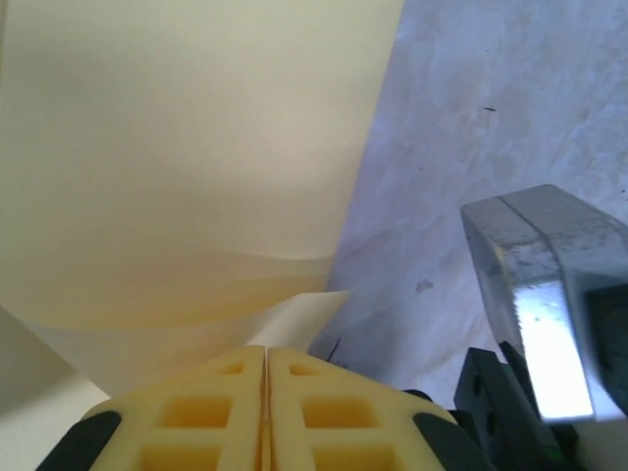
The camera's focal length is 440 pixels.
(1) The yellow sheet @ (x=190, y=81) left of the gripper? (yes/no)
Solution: Yes.
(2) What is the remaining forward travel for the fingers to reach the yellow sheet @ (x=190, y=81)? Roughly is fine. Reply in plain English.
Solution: The remaining forward travel before the fingers are even with the yellow sheet @ (x=190, y=81) is 2 cm.
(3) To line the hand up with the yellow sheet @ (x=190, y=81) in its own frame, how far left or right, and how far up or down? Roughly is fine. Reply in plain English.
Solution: To line the gripper up with the yellow sheet @ (x=190, y=81) in its own frame, it should move 2 cm left and 6 cm up.
